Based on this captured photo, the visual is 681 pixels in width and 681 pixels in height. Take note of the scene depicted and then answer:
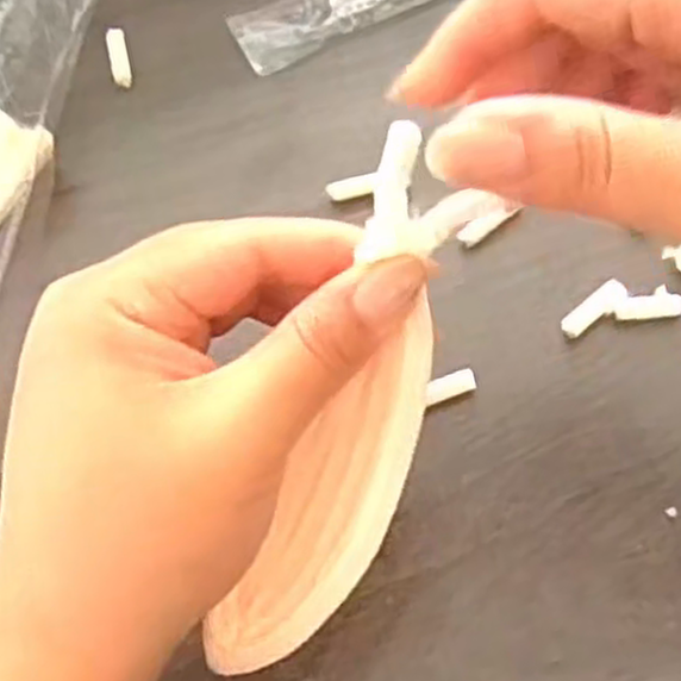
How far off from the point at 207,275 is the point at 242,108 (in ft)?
0.61

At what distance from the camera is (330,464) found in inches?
9.63

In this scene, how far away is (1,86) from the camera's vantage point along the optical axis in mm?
352

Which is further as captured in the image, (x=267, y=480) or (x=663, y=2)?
(x=267, y=480)

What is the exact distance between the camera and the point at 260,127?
0.38m

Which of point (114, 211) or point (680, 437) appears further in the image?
point (114, 211)

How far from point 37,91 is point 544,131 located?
24.9cm

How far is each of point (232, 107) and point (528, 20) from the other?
0.683 ft

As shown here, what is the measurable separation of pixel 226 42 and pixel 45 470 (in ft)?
0.82

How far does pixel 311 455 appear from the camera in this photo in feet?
0.81

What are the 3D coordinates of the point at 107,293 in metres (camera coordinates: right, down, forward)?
(-0.052, -0.010, 0.210)

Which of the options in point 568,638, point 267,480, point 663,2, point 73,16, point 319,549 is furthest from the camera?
point 73,16

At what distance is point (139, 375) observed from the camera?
205 mm

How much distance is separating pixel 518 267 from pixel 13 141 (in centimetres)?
19.2

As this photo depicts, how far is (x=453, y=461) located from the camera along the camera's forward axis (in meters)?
0.31

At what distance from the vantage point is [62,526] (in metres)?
0.20

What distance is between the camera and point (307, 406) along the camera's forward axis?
0.705 feet

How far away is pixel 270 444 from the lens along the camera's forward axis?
210 mm

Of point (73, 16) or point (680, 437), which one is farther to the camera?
point (73, 16)

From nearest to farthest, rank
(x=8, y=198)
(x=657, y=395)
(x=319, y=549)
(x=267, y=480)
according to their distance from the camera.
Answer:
(x=267, y=480) → (x=319, y=549) → (x=657, y=395) → (x=8, y=198)

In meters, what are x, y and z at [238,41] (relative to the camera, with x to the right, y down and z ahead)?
(-0.043, -0.128, 0.397)

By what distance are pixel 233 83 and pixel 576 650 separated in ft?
0.84

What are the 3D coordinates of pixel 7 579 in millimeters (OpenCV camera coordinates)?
(-72, 52, 209)
